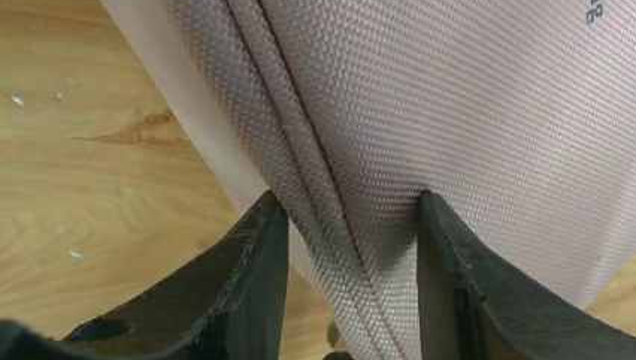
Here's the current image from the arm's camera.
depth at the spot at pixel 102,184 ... 20.0 centimeters.
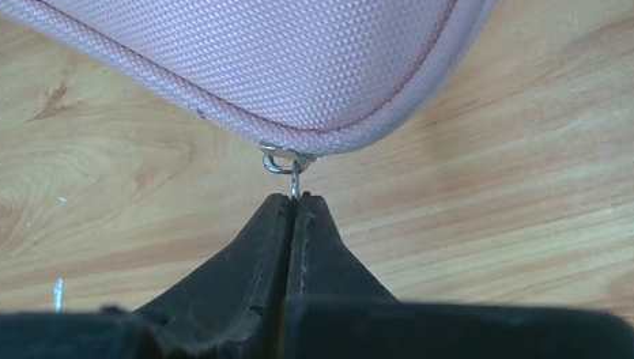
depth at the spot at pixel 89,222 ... 26.8 centimeters.
